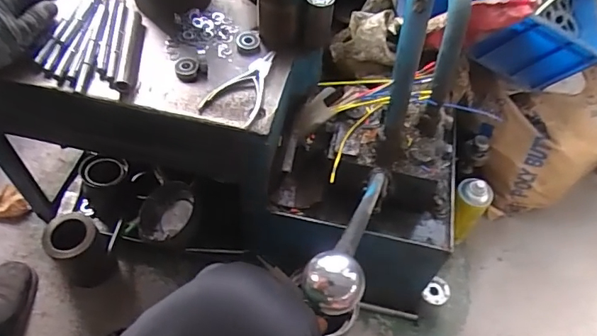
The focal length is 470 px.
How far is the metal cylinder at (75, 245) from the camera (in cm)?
86.0
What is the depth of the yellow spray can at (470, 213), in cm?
93.5
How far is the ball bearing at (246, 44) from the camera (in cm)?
65.9
